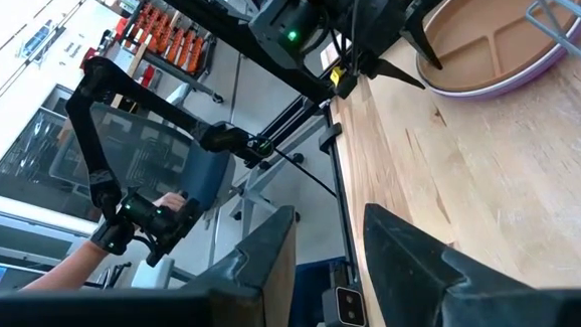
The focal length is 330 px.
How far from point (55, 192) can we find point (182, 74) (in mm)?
2254

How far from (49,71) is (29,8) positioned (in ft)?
2.773

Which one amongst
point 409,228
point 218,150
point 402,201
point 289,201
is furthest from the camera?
point 289,201

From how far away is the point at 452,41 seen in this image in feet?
1.468

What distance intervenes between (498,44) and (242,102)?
299.0cm

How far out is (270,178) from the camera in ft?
6.815

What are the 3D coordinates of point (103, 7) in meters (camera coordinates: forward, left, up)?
(4.827, 2.737, 2.276)

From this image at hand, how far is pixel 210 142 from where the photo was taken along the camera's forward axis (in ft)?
2.501

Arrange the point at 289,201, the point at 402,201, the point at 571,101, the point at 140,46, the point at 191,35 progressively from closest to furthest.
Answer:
1. the point at 571,101
2. the point at 402,201
3. the point at 289,201
4. the point at 140,46
5. the point at 191,35

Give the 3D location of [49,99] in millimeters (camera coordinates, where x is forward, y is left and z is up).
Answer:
(4270, 3095, 827)

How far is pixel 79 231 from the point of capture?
419.1 centimetres

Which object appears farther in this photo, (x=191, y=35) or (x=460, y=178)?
(x=191, y=35)

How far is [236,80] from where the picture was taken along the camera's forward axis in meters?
3.715

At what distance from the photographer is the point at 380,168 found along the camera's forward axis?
1.607ft

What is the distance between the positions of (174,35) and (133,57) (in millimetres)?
783

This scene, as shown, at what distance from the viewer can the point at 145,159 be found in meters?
2.150

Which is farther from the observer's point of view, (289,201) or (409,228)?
(289,201)

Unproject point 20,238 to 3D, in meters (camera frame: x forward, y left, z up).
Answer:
(3.876, 3.142, -0.879)

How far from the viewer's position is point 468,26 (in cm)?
43.4

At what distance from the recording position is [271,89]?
2.776 meters

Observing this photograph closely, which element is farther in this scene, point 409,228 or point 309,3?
point 309,3

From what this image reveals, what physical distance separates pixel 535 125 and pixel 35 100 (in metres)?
5.237

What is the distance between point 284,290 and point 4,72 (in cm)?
539.3
